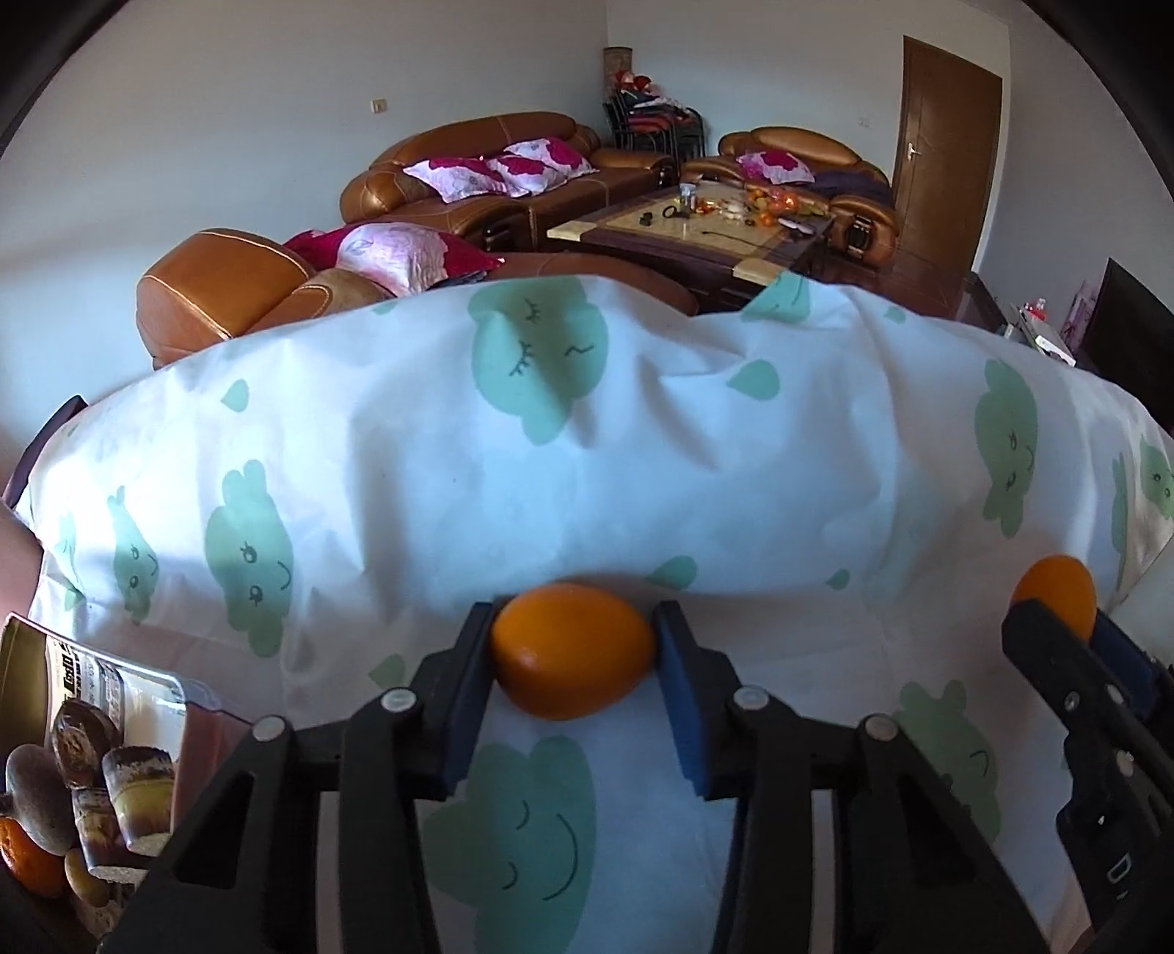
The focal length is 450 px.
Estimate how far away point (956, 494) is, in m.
0.106
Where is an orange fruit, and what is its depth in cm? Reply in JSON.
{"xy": [572, 647], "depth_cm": 9.5}
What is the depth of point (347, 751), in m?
0.059
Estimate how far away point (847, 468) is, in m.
0.108
